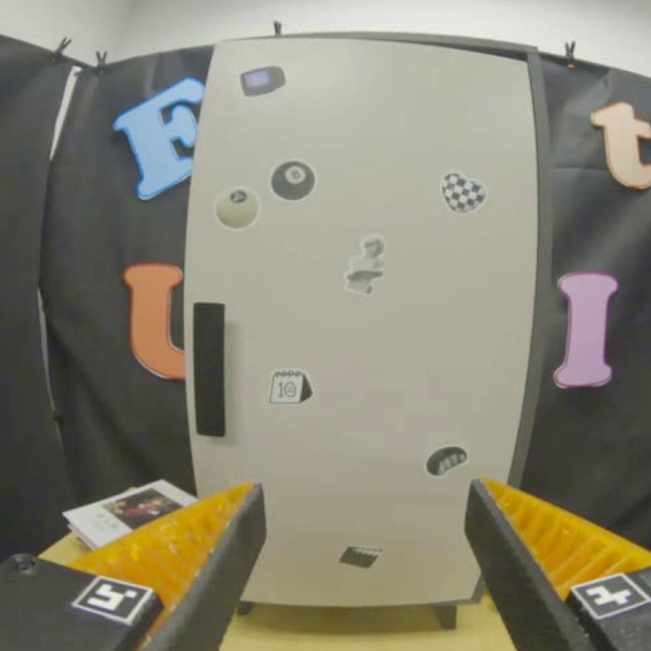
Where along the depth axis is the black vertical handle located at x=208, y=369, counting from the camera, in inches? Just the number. 17.6
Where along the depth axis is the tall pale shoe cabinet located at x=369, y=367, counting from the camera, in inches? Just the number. 17.9
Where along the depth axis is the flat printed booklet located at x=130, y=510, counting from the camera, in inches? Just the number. 27.8
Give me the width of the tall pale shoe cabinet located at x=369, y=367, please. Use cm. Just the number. 37.2
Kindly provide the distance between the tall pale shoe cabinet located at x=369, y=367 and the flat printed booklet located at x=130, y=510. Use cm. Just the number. 62.4
